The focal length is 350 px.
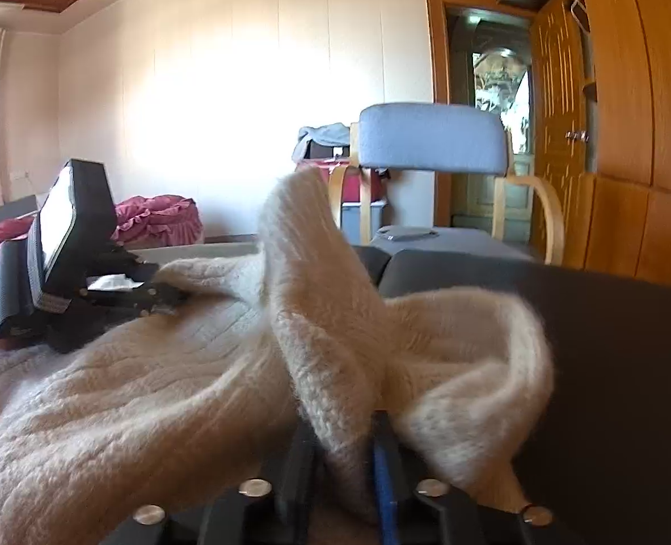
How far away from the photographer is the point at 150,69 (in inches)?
95.07

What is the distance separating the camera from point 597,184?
43.94 inches

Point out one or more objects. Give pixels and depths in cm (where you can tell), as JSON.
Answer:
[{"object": "pink bedspread", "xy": [152, 215], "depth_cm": 164.5}, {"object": "blue-backed chair", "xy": [430, 139], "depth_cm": 97.3}, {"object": "sweater", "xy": [135, 385]}]

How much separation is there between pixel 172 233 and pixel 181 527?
2.003m

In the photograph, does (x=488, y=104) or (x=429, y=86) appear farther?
(x=488, y=104)

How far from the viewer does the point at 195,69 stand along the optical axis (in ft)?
7.867

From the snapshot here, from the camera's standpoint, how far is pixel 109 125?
2.606 m

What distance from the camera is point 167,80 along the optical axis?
2441mm

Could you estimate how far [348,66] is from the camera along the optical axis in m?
2.283

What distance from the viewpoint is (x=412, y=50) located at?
7.129 ft

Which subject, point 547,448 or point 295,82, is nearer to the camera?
point 547,448

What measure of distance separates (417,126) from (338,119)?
1.624m

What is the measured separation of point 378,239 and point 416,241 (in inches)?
3.99

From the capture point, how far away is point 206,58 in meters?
2.361

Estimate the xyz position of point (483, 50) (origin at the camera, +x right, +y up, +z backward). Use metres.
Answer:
(1.599, 2.588, -3.119)

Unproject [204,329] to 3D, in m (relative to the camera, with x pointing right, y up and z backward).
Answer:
(-0.082, -0.033, -0.207)

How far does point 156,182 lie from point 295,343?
317.8 centimetres

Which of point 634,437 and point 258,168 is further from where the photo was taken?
point 258,168
